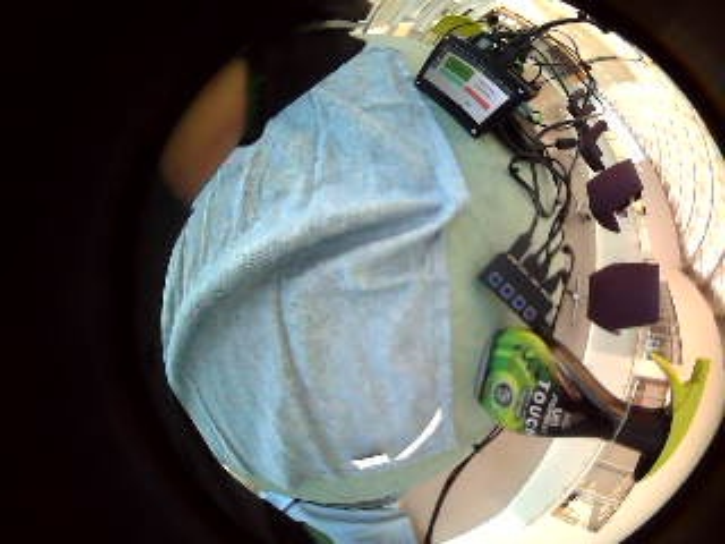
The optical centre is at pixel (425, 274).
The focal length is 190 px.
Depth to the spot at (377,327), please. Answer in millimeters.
143

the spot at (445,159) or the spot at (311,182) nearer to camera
spot at (311,182)

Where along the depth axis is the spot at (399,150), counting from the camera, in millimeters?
155

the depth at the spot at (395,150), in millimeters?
153

